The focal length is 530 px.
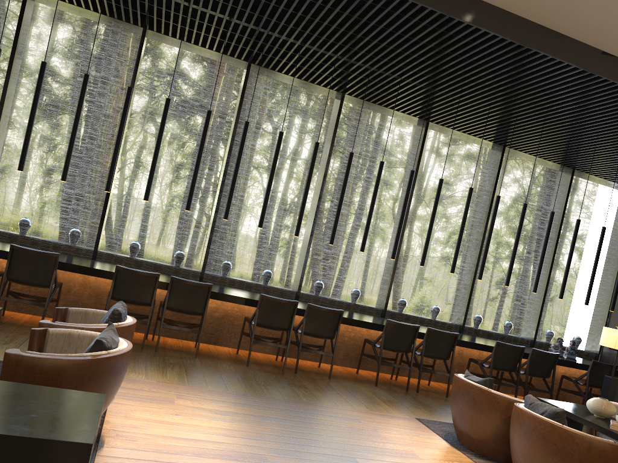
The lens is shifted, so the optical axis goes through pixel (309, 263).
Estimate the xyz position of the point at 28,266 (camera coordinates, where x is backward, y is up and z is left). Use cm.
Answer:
(-540, -4, 284)

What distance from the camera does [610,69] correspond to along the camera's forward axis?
18.8 feet

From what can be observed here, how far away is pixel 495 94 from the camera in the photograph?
6.92m

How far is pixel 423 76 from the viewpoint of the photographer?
688 cm

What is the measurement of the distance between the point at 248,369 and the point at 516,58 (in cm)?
445

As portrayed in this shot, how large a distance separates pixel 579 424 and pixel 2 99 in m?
7.78

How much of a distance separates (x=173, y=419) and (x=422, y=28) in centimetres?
461

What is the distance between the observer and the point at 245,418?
4.20 m

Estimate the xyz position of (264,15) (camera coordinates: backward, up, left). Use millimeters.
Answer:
(-6115, 2832, 508)

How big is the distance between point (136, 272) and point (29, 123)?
216 centimetres

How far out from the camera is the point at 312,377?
6.17 metres

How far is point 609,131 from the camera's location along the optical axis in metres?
7.30

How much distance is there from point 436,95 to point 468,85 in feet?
2.16

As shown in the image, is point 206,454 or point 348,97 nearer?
point 206,454

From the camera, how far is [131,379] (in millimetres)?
4534

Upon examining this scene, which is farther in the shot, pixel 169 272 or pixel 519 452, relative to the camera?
pixel 169 272

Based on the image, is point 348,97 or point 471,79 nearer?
point 471,79

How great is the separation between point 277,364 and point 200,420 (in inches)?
102

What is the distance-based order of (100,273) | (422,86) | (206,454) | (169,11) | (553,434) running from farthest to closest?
(422,86), (169,11), (100,273), (553,434), (206,454)

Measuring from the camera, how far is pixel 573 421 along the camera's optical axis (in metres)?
5.19

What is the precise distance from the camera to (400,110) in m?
8.43

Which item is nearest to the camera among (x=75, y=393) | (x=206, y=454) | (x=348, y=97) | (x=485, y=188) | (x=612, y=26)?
(x=75, y=393)

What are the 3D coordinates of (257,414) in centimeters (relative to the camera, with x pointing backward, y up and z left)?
(-436, -124, 42)
